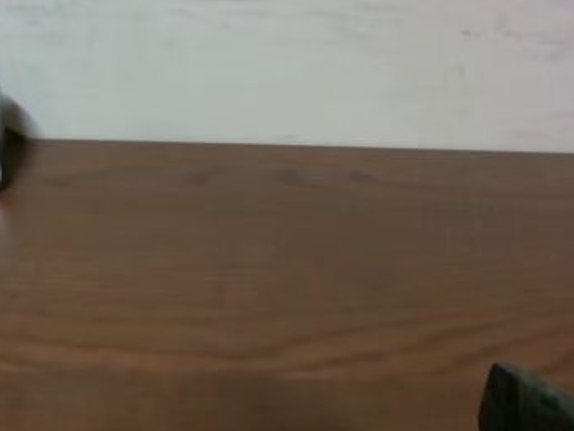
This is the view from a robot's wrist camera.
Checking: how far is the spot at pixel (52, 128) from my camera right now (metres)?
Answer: 0.578 meters
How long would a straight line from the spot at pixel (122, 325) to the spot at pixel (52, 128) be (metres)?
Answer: 0.333 meters
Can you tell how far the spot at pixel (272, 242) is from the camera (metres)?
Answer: 0.444 meters
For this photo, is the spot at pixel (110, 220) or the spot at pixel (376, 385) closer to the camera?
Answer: the spot at pixel (376, 385)
